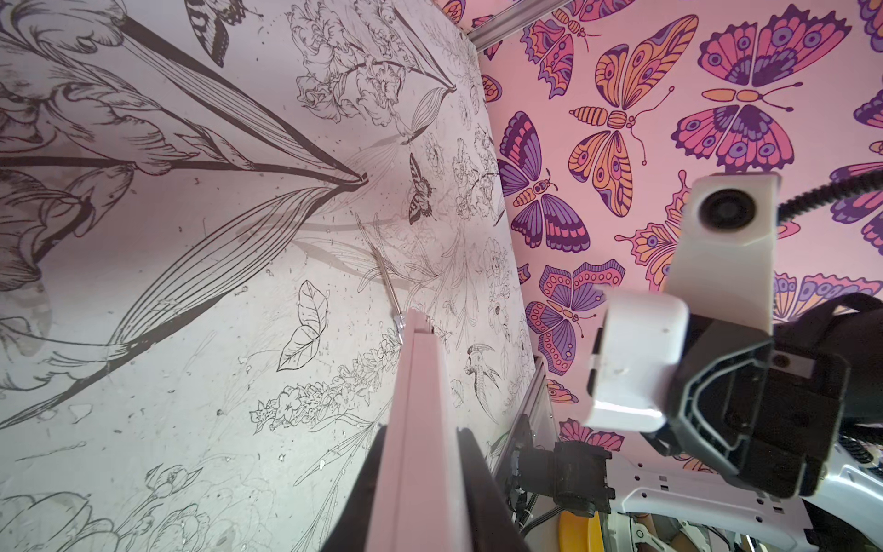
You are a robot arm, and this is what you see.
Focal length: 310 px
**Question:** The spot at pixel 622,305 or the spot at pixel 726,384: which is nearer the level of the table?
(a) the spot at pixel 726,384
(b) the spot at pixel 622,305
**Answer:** (b)

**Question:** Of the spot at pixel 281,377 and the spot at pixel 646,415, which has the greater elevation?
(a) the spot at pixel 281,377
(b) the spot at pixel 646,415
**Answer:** (b)

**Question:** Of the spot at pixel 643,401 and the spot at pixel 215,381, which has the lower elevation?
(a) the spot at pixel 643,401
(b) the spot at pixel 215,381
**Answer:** (b)

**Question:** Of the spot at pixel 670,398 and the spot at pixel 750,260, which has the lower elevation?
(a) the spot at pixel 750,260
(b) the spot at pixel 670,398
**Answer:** (b)

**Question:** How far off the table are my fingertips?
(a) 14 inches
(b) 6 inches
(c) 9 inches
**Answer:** (b)

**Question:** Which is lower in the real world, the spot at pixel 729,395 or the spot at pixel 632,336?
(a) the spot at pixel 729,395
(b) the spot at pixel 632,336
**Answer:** (b)

